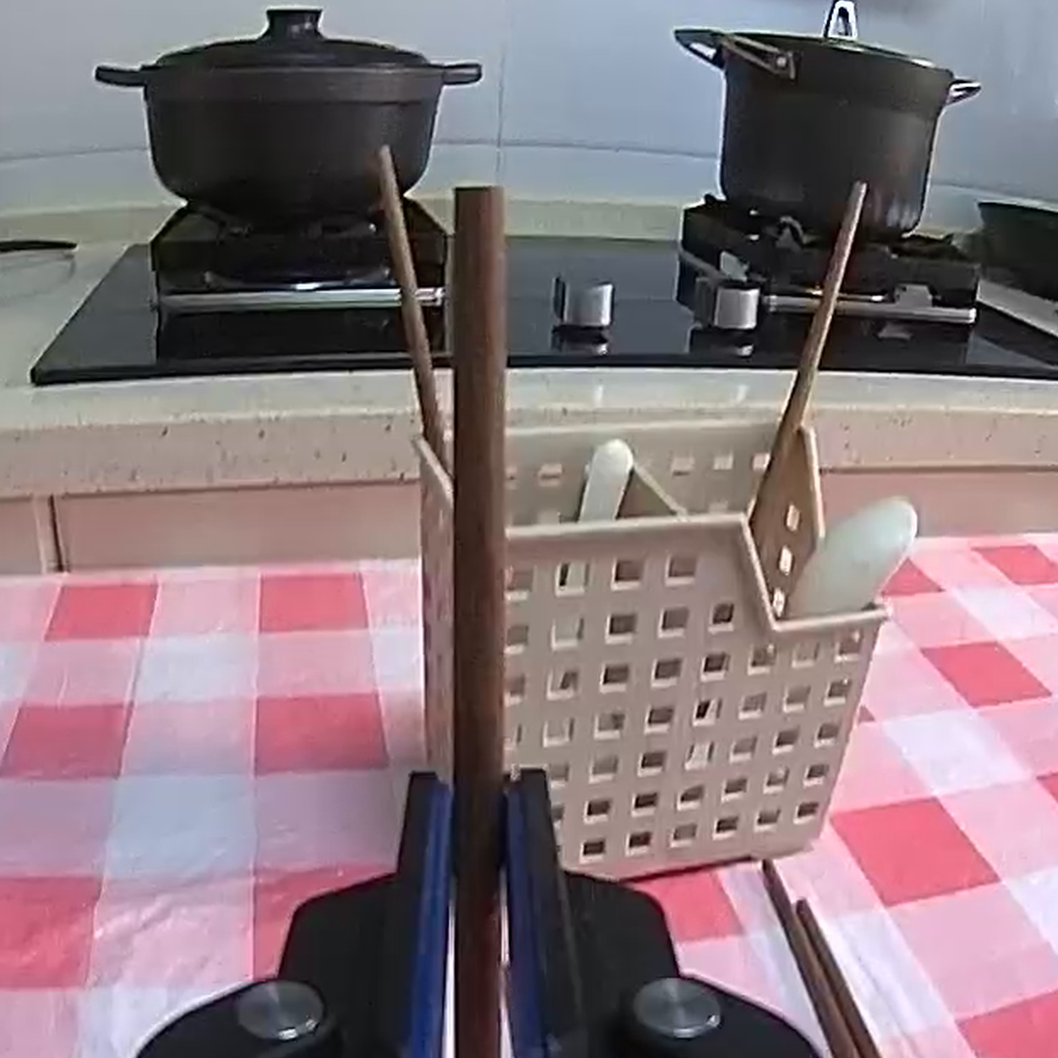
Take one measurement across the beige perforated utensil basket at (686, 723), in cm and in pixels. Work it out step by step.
Actual size ≈ 16.0 cm
Opposite edges: (695, 426), (695, 864)
Apparent size = 864 − 426 = 438 px
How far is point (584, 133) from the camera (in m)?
1.075
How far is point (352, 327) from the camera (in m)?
0.672
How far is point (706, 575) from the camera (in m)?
0.308
